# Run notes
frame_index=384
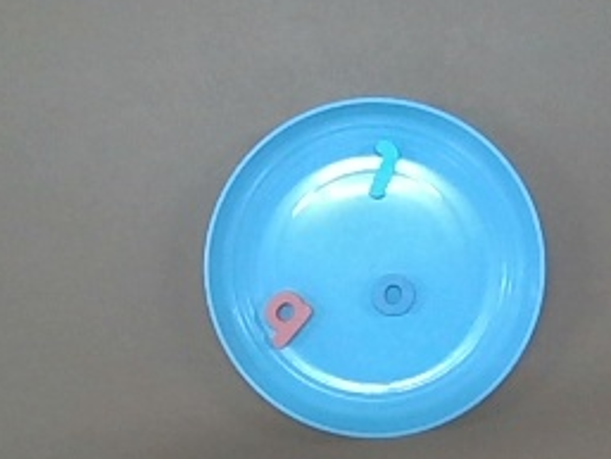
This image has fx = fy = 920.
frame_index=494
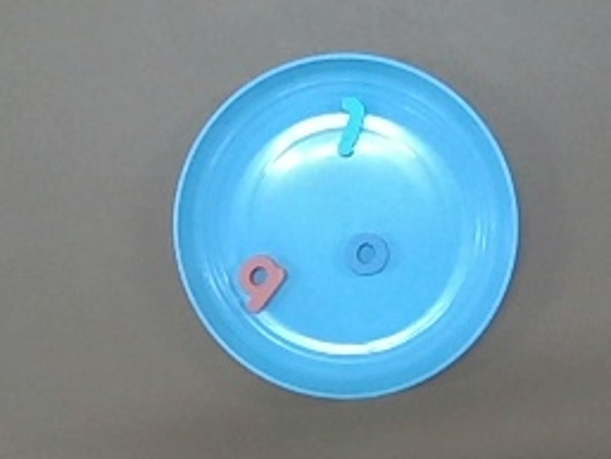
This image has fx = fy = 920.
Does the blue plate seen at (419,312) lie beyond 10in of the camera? yes
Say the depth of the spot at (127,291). ~22.3in
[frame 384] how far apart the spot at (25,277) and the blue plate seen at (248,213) ~5.7in
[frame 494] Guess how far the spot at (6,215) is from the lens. ~22.4in
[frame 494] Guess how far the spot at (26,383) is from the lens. ~22.6in
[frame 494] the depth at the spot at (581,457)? ~21.7in
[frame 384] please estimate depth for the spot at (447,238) ~21.6in
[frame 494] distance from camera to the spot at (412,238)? ~21.5in
